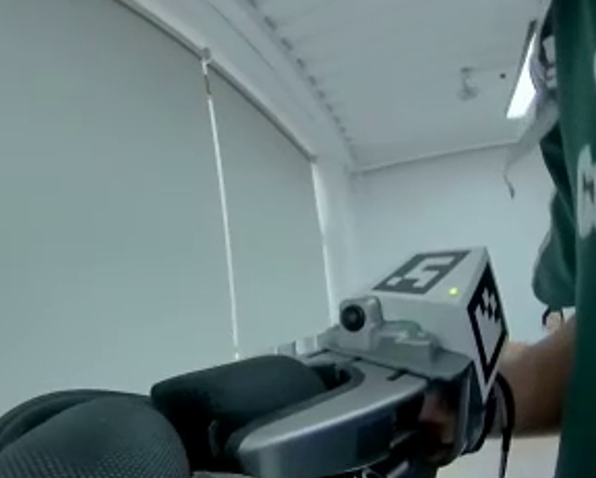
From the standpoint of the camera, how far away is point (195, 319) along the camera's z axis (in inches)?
48.23

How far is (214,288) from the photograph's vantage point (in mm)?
1398

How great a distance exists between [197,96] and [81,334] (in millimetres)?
1413

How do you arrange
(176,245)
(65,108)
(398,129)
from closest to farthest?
(65,108), (176,245), (398,129)

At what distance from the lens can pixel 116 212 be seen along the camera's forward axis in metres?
0.94

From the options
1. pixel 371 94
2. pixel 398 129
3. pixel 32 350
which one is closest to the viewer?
pixel 32 350

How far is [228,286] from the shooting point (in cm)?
151.9

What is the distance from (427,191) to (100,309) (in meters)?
4.29

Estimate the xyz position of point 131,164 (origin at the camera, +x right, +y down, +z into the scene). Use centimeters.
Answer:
(-58.5, -30.5, 106.0)

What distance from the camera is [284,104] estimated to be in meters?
2.64

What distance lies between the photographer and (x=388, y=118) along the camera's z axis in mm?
3752

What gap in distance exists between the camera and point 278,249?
221.4 centimetres

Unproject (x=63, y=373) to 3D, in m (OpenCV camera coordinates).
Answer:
(-0.610, 0.349, 0.613)

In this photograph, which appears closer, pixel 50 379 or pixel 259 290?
pixel 50 379

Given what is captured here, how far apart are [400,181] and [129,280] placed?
414.0cm

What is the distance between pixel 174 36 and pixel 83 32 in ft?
2.16

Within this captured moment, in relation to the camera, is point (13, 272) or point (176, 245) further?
point (176, 245)

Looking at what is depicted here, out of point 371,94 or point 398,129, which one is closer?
point 371,94

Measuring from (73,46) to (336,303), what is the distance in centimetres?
299.2

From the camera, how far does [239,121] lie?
2.05 metres

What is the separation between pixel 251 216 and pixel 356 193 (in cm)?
299.5

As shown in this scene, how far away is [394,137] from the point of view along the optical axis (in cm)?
419.0

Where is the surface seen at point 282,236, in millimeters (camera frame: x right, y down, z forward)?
(-108, -16, 2331)
